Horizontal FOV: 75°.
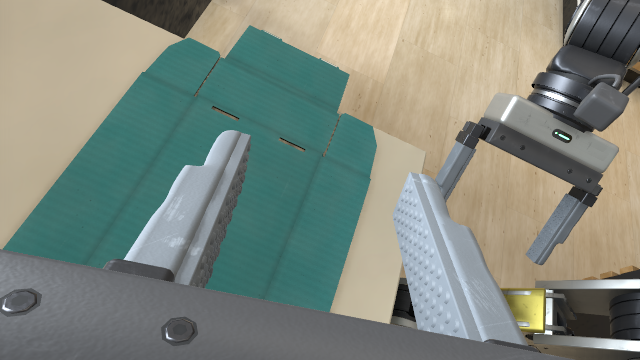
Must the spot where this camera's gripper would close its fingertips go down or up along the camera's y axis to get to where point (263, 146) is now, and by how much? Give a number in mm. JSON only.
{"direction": "up", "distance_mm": 36}

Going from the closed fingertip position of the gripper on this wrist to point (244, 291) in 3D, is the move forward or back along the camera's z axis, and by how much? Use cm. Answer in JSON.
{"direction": "forward", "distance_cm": 23.5}

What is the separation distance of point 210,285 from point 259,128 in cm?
18.0

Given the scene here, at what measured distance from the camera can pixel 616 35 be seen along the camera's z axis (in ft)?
1.140

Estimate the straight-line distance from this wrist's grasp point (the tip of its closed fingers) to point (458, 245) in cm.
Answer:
5.6

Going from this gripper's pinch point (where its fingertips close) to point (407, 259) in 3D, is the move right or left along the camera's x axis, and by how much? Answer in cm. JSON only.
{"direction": "right", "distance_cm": 2.6}

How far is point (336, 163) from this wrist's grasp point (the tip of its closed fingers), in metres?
0.328

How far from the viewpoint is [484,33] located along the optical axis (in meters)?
2.037

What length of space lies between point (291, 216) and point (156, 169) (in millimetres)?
141

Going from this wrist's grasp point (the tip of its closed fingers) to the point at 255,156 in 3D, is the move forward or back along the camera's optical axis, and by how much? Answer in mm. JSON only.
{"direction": "forward", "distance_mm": 299}

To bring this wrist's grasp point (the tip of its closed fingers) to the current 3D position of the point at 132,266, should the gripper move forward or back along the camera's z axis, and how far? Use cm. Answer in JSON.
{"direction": "back", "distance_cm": 7.6}

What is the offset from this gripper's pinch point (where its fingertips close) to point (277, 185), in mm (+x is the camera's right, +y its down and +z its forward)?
(-47, 7, 292)

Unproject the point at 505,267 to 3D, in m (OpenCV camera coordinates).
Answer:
(0.652, 0.308, 1.475)

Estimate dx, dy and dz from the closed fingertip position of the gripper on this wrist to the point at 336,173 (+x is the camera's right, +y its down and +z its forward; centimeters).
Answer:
(1.7, -0.6, 32.1)

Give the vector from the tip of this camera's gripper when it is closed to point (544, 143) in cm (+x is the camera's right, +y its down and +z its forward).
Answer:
(20.0, -3.2, 22.4)

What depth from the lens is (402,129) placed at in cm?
161.1

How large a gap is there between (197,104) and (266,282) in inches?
8.15

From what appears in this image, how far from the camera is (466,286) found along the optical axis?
100 millimetres

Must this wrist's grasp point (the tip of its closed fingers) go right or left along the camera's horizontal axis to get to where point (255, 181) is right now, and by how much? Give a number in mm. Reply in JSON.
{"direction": "left", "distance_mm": 69}

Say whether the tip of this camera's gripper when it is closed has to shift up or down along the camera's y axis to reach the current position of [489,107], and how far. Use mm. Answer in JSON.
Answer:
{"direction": "up", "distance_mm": 69}
